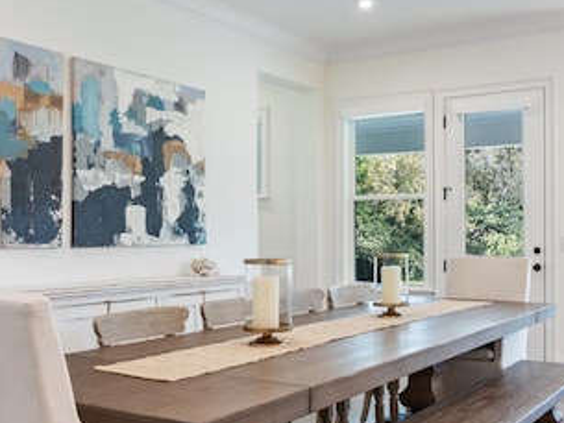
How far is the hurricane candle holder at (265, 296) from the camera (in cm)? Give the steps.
Edge pixels: (268, 257), (269, 345)
Real span ≈ 29.0 cm
Span in the image = sqrt((269 - 268)^2 + (345 - 257)^2) = 88 px
Focal length ≈ 660 px
Depth = focal length * real span / span in the image = 660 * 29.0 / 88 = 217.5 cm
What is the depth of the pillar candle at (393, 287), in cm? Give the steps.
Edge pixels: (391, 265), (392, 305)
Real span ≈ 18.6 cm
Span in the image = sqrt((392 - 391)^2 + (305 - 265)^2) = 40 px
Depth = focal length * real span / span in the image = 660 * 18.6 / 40 = 306.9 cm
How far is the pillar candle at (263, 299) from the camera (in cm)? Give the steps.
Edge pixels: (265, 275), (265, 330)
Real span ≈ 18.3 cm
Span in the image = 330 - 275 = 55 px
Depth = focal length * real span / span in the image = 660 * 18.3 / 55 = 219.6 cm
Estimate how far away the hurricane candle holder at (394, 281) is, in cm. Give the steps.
Edge pixels: (392, 253), (391, 316)
Real span ≈ 29.7 cm
Span in the image = sqrt((392 - 391)^2 + (316 - 253)^2) = 63 px
Depth = focal length * real span / span in the image = 660 * 29.7 / 63 = 311.1 cm
